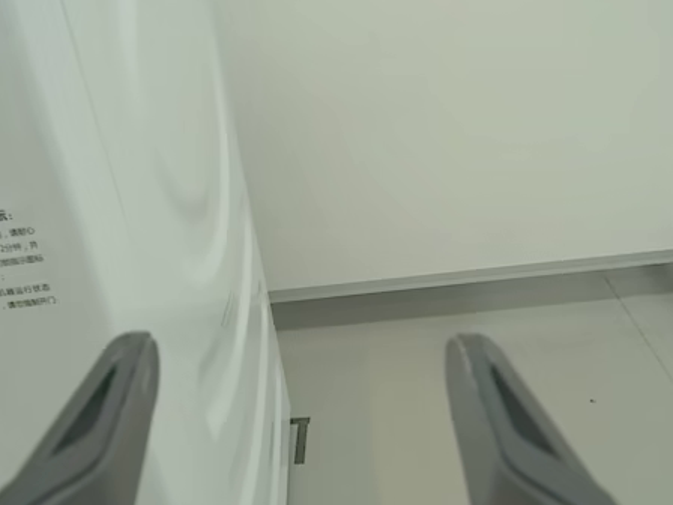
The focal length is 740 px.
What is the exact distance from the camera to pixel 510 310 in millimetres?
1039

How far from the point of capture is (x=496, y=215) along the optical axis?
3.132 feet

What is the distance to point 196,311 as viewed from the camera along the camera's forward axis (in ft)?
1.452

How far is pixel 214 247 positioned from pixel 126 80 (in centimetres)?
18.2

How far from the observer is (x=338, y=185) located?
93.5 centimetres

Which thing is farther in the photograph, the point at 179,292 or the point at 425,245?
the point at 425,245

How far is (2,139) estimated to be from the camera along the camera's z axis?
0.268m

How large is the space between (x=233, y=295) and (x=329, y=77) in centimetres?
39.2

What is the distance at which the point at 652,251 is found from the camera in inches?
38.64

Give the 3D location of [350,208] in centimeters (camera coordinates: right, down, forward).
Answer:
(1.0, -5.5, 94.6)

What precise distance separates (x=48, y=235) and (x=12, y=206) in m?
0.017

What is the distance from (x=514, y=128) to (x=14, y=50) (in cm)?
73.1

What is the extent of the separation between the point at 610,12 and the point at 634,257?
0.303m

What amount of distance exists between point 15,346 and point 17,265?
0.039m

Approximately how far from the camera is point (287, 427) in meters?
0.814

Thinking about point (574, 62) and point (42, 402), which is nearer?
point (42, 402)

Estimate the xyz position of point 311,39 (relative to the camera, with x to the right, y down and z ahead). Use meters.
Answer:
(-0.035, -0.238, 0.868)

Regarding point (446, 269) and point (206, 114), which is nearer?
point (206, 114)

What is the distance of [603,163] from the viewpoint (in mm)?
934

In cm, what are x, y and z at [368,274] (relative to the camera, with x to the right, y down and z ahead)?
(3.5, 2.9, 98.2)

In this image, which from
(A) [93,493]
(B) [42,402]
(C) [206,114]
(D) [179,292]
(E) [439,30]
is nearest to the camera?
(A) [93,493]

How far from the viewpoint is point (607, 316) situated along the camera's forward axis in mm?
999

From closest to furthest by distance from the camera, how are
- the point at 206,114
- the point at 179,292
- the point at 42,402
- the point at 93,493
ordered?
the point at 93,493
the point at 42,402
the point at 179,292
the point at 206,114
